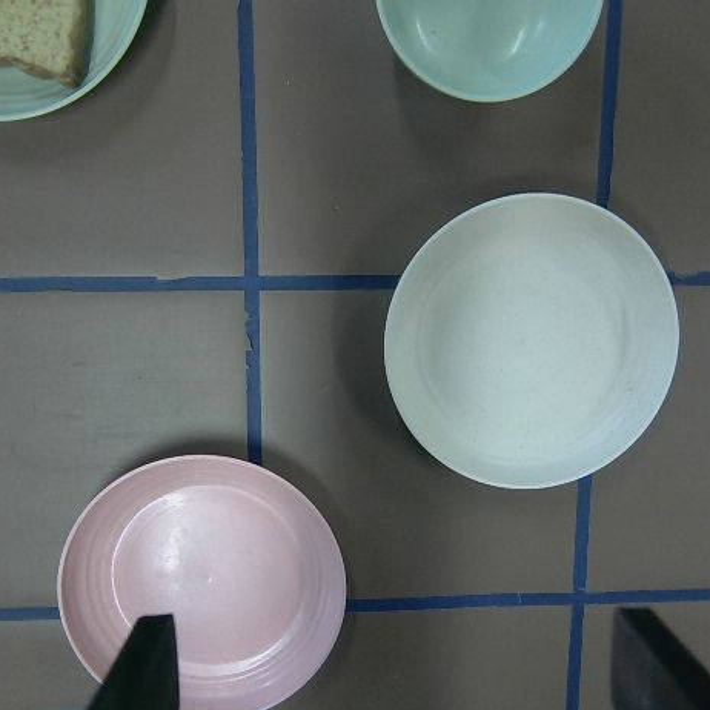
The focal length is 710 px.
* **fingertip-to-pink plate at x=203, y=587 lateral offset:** 11.1cm to the left
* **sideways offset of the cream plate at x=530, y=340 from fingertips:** 12.7cm to the right
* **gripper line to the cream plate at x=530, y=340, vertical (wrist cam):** 4.3cm up
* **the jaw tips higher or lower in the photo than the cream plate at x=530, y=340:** lower
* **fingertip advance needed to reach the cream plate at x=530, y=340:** 35.0cm
